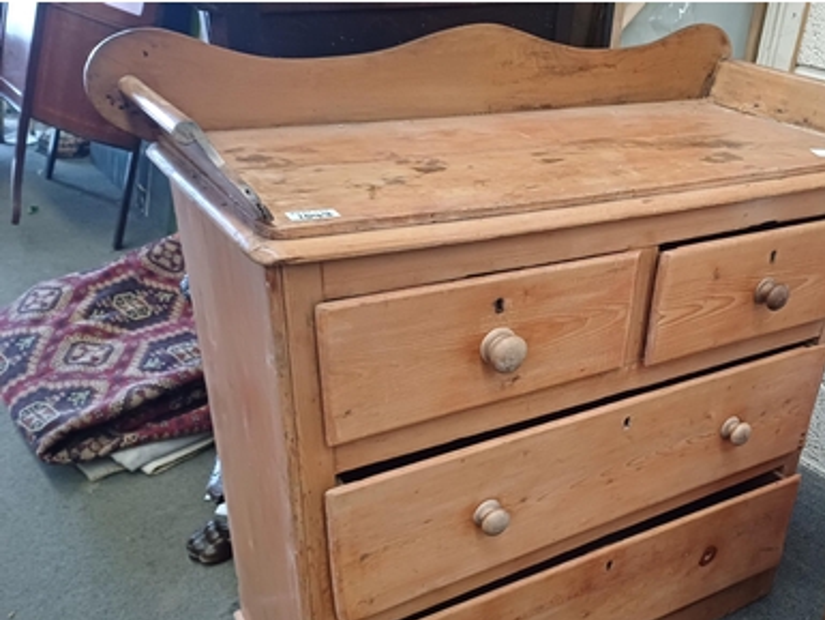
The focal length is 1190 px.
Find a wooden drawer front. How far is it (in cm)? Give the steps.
Position in the image: (558, 481)
Edge pixels: (335, 563), (819, 378)
Size in the image = √((819 - 335)² + (563 - 378)²) = 518 px
Real size ≈ 70.0 cm
Distance = focal length · real size / size in the image = 1190 · 70.0 / 518 = 160.8 cm
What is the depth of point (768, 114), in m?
1.886
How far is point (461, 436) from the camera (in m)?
1.488
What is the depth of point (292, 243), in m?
1.258
